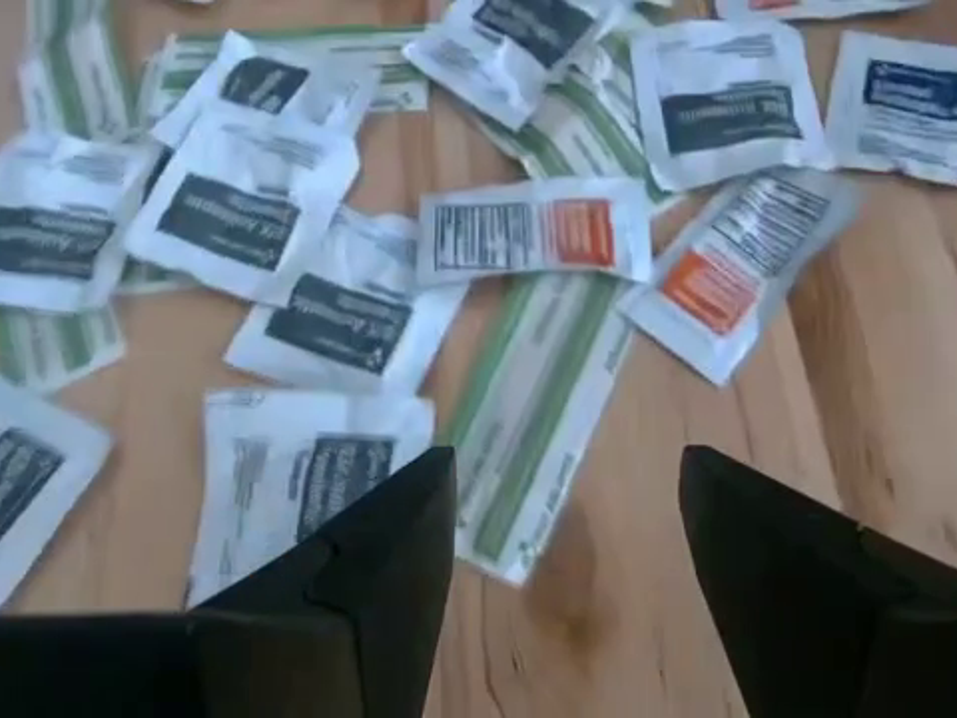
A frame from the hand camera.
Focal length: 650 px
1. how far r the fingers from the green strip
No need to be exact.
approximately 5 cm
